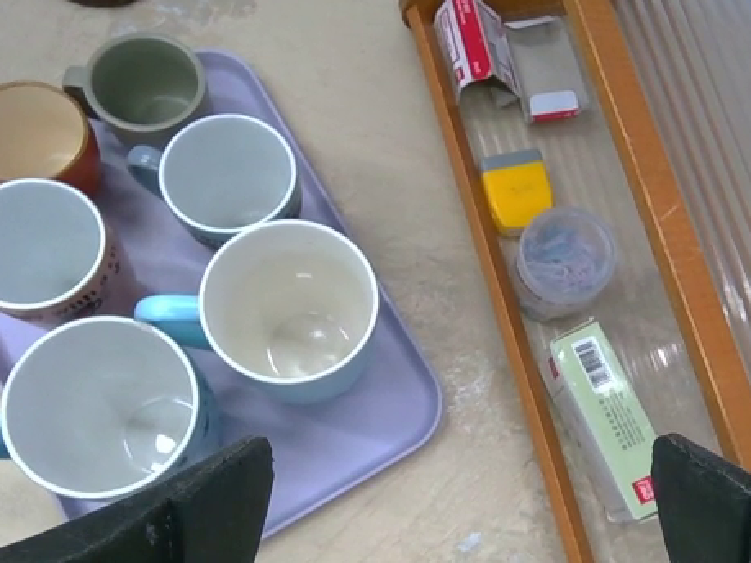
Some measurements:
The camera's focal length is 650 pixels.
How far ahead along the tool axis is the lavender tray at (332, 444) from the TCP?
5.2 inches
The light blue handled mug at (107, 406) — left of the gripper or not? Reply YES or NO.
YES
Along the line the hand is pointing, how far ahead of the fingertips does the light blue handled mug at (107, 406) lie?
4.6 inches
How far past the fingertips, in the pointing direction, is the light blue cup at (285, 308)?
7.4 inches
